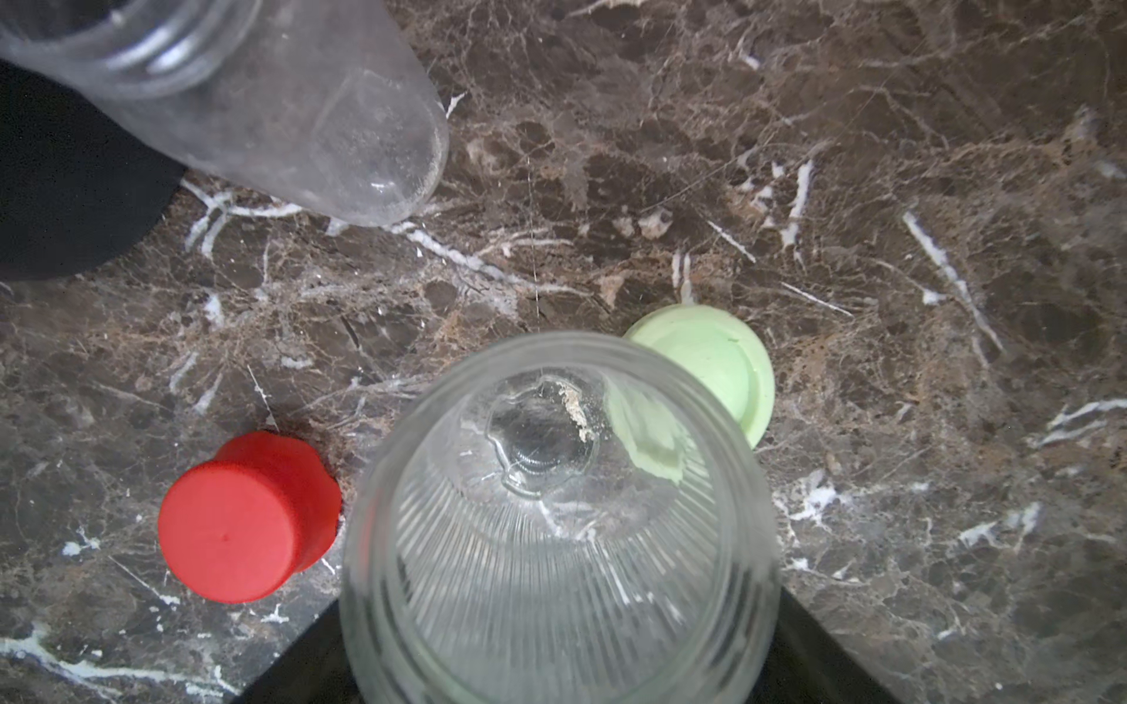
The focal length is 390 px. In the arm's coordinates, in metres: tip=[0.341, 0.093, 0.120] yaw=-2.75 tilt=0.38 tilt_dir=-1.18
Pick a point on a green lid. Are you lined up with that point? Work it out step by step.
Green lid: at (714, 359)
Spot straight below the gripper: (563, 434)
Gap right in the image: about 0.073 m
Gap up in the image: about 0.038 m
Image right, in the arm's axes = (cos(yaw), sin(yaw)) = (cos(-2.75), sin(-2.75)) = (-0.924, -0.382)
Image up, in the arm's axes = (-sin(yaw), cos(yaw)) = (0.382, -0.924)
Move = gap right * image right + gap up * image up = 0.073 * (-0.924, -0.382) + 0.038 * (0.382, -0.924) = (-0.053, -0.063) m
Goal = tip + move = (0.341, 0.093) + (-0.053, -0.063) = (0.288, 0.030) m
Distance to move = sqrt((-0.053)^2 + (-0.063)^2) = 0.082 m
Lined up (within 0.02 m)? 0.082 >= 0.02, so no
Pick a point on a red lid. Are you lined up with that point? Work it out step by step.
Red lid: at (238, 518)
Spot straight below the gripper: (563, 434)
Gap right in the image: about -0.147 m
Gap up in the image: about -0.029 m
Image right, in the arm's axes = (cos(yaw), sin(yaw)) = (cos(-2.75), sin(-2.75)) = (-0.924, -0.382)
Image up, in the arm's axes = (-sin(yaw), cos(yaw)) = (0.382, -0.924)
Move = gap right * image right + gap up * image up = -0.147 * (-0.924, -0.382) + (-0.029) * (0.382, -0.924) = (0.125, 0.083) m
Goal = tip + move = (0.341, 0.093) + (0.125, 0.083) = (0.466, 0.176) m
Distance to move = sqrt(0.125^2 + 0.083^2) = 0.150 m
Lined up (within 0.02 m)? 0.150 >= 0.02, so no
